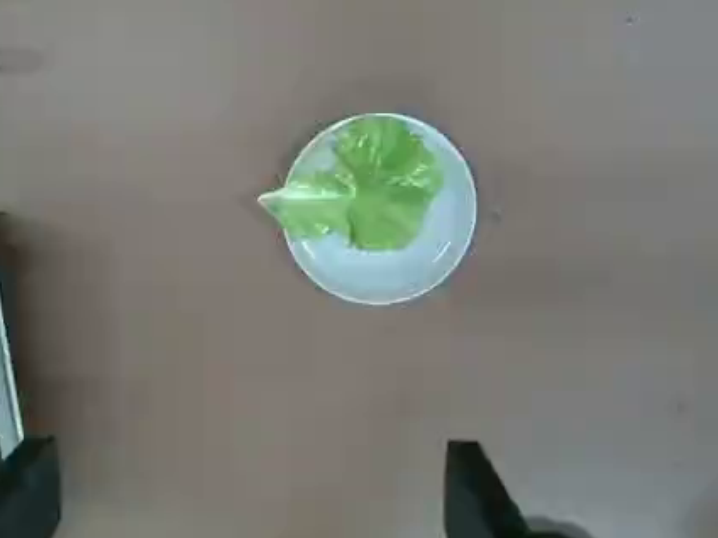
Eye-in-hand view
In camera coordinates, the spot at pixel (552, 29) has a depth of 61.7 cm.
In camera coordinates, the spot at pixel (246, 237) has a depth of 65.0 cm.
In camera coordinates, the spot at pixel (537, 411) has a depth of 71.5 cm.
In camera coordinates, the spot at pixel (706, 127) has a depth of 64.8 cm.
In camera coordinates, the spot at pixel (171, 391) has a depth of 68.7 cm.
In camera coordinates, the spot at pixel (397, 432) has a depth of 71.3 cm.
